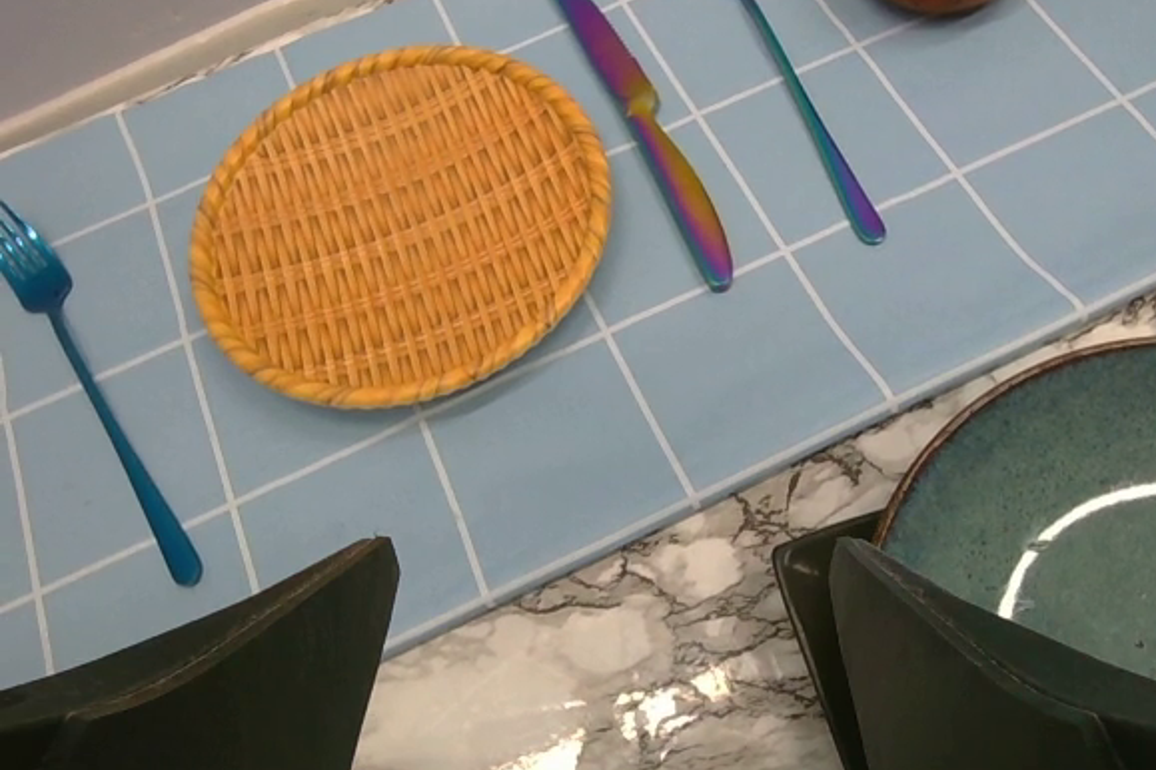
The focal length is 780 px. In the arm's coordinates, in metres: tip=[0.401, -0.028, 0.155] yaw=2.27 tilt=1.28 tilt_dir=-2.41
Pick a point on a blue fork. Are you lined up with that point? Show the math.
Blue fork: pixel (32, 268)
Spot straight below the gripper: (669, 665)
Error right in the picture ≈ -0.280 m
Error up in the picture ≈ 0.174 m
Picture right, in the arm's axes = (cos(yaw), sin(yaw)) = (cos(2.27), sin(2.27)) = (-0.644, 0.765)
Picture up, in the arm's axes = (-sin(yaw), cos(yaw)) = (-0.765, -0.644)
Move = error right × picture right + error up × picture up = -0.280 × (-0.644, 0.765) + 0.174 × (-0.765, -0.644) = (0.047, -0.326) m
New position = tip + move = (0.401, -0.028) + (0.047, -0.326) = (0.448, -0.354) m
Distance to move = √(0.047² + (-0.326)²) = 0.329 m
Lined up (within 0.02 m)? 0.329 ≥ 0.02, so no
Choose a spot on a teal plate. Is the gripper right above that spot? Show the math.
Teal plate: pixel (1093, 503)
Spot straight below the gripper: (669, 665)
Error right in the picture ≈ 0.141 m
Error up in the picture ≈ 0.045 m
Picture right, in the arm's axes = (cos(yaw), sin(yaw)) = (cos(2.27), sin(2.27)) = (-0.644, 0.765)
Picture up, in the arm's axes = (-sin(yaw), cos(yaw)) = (-0.765, -0.644)
Move = error right × picture right + error up × picture up = 0.141 × (-0.644, 0.765) + 0.045 × (-0.765, -0.644) = (-0.125, 0.079) m
New position = tip + move = (0.401, -0.028) + (-0.125, 0.079) = (0.276, 0.051) m
Distance to move = √((-0.125)² + 0.079²) = 0.148 m
Lined up (within 0.02 m)? 0.148 ≥ 0.02, so no
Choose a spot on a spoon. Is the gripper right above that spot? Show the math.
Spoon: pixel (859, 208)
Spot straight below the gripper: (669, 665)
Error right in the picture ≈ 0.084 m
Error up in the picture ≈ 0.184 m
Picture right, in the arm's axes = (cos(yaw), sin(yaw)) = (cos(2.27), sin(2.27)) = (-0.644, 0.765)
Picture up, in the arm's axes = (-sin(yaw), cos(yaw)) = (-0.765, -0.644)
Move = error right × picture right + error up × picture up = 0.084 × (-0.644, 0.765) + 0.184 × (-0.765, -0.644) = (-0.195, -0.054) m
New position = tip + move = (0.401, -0.028) + (-0.195, -0.054) = (0.206, -0.082) m
Distance to move = √((-0.195)² + (-0.054)²) = 0.202 m
Lined up (within 0.02 m)? 0.202 ≥ 0.02, so no
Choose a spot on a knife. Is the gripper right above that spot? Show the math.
Knife: pixel (685, 194)
Spot straight below the gripper: (669, 665)
Error right in the picture ≈ 0.012 m
Error up in the picture ≈ 0.194 m
Picture right, in the arm's axes = (cos(yaw), sin(yaw)) = (cos(2.27), sin(2.27)) = (-0.644, 0.765)
Picture up, in the arm's axes = (-sin(yaw), cos(yaw)) = (-0.765, -0.644)
Move = error right × picture right + error up × picture up = 0.012 × (-0.644, 0.765) + 0.194 × (-0.765, -0.644) = (-0.156, -0.116) m
New position = tip + move = (0.401, -0.028) + (-0.156, -0.116) = (0.245, -0.144) m
Distance to move = √((-0.156)² + (-0.116)²) = 0.194 m
Lined up (within 0.02 m)? 0.194 ≥ 0.02, so no
